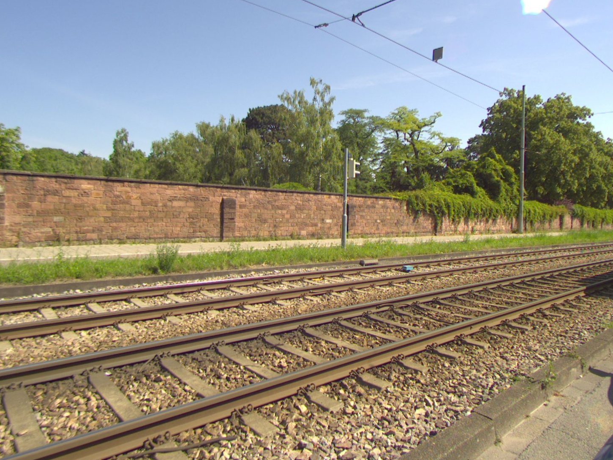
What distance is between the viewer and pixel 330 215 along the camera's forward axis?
1965 centimetres

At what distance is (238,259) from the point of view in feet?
32.2

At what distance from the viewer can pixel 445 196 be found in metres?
25.7

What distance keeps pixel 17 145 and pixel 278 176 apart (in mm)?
44202

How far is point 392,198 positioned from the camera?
22710 mm

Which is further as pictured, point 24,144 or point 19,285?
point 24,144

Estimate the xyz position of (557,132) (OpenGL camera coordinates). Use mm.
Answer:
(27477, 10262, -46557)

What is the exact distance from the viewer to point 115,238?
1326 centimetres

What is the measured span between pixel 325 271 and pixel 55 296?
5748 mm

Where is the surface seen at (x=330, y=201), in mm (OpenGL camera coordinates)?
(1114, 1295, -19632)

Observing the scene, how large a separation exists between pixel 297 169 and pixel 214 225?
2419cm

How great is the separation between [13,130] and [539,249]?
72.7m

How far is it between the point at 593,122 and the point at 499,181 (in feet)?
119

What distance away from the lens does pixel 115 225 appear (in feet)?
43.5

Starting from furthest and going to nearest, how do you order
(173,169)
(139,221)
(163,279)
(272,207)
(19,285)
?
(173,169), (272,207), (139,221), (163,279), (19,285)

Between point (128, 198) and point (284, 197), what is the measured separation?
256 inches

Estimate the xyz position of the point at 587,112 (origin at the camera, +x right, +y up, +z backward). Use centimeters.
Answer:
(3764, 1513, -5694)

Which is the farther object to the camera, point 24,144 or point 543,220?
point 24,144

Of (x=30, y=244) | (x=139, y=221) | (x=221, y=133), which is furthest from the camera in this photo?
(x=221, y=133)

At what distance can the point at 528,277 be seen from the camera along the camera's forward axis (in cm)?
1058

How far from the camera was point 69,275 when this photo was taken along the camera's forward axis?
7.45 m

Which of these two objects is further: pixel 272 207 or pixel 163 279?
pixel 272 207

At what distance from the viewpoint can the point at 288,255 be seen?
35.8 feet
